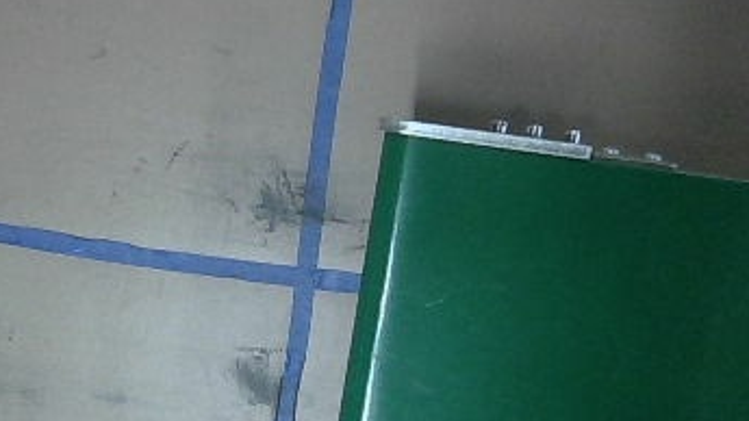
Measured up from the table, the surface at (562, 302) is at 7.1 cm.
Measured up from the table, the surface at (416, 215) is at 7.2 cm.
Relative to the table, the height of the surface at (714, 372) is 7.1 cm.
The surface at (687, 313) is 7.1 cm above the table.
